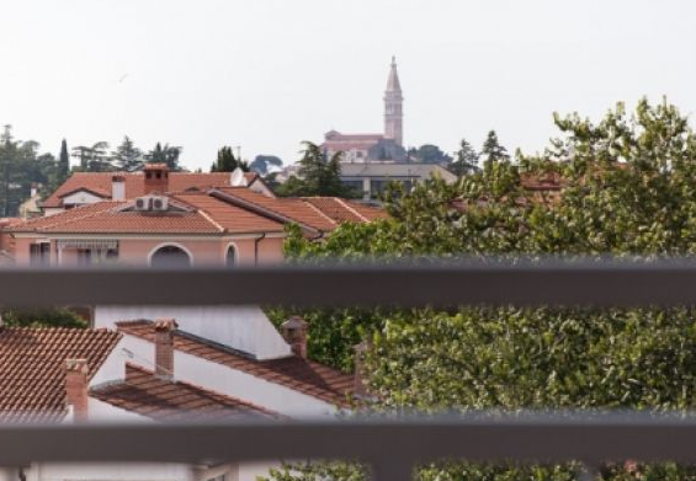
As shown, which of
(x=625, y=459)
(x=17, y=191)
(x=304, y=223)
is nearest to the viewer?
(x=625, y=459)

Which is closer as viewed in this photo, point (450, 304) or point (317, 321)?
point (450, 304)

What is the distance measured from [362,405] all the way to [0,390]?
15.0ft

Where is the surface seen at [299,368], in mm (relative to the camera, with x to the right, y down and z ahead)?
(-779, 2081, 27396)

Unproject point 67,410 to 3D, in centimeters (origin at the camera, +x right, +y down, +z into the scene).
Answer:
(-30, 18, 180)

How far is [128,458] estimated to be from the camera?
1.42m

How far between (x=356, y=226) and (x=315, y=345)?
6.22 metres

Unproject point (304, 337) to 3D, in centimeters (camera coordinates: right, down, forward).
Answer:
(-84, 191, 3304)

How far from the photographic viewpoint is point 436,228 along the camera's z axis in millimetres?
19541

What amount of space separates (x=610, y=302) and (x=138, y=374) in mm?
2531

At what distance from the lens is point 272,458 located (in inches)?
56.2

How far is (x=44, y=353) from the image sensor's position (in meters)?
8.37

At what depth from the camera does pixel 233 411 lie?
60.0 inches

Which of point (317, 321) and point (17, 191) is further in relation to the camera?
point (17, 191)

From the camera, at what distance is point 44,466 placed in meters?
1.45

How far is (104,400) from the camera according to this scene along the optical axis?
2146mm

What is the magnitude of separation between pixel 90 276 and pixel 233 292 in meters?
0.13

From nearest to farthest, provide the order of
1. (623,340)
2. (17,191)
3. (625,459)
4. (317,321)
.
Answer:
(625,459)
(623,340)
(317,321)
(17,191)

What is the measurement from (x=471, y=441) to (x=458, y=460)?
3 centimetres

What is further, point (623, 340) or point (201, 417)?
point (623, 340)

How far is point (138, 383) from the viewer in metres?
2.72

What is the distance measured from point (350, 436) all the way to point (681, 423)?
0.28m

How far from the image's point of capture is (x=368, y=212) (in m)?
58.0
